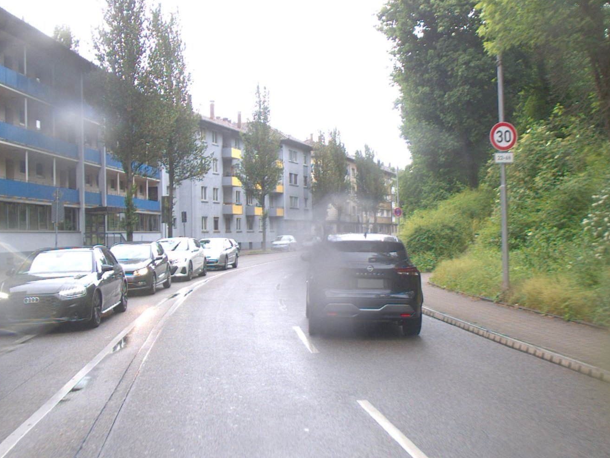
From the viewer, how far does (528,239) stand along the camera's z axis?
2370 cm

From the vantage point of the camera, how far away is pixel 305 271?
10.9m

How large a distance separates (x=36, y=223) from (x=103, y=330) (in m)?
32.1

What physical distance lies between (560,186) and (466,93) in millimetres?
18256

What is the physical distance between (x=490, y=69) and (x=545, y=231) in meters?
19.1

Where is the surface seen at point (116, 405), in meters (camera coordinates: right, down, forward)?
(-1.78, 1.59, 7.12)

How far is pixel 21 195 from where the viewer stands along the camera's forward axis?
38.5 m

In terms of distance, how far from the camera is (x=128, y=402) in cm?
724

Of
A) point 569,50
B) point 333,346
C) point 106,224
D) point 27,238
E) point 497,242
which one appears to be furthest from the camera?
point 106,224

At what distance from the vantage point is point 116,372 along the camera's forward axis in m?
8.94

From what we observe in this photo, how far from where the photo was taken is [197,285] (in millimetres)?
24056

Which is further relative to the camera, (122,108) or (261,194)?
(261,194)

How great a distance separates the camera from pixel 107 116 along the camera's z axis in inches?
1613

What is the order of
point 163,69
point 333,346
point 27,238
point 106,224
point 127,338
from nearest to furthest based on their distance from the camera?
1. point 333,346
2. point 127,338
3. point 27,238
4. point 163,69
5. point 106,224

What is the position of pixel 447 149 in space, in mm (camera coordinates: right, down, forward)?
(8043, -4279, 41880)

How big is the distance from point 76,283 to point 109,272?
1.31 m

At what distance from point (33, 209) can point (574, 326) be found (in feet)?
120

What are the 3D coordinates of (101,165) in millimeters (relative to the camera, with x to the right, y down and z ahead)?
(-13449, -3997, 49878)

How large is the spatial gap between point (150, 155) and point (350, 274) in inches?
1283

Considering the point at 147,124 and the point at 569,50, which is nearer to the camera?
the point at 569,50

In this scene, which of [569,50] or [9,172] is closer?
[569,50]

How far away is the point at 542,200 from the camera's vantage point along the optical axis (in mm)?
24271

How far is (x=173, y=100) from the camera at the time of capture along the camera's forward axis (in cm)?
4184
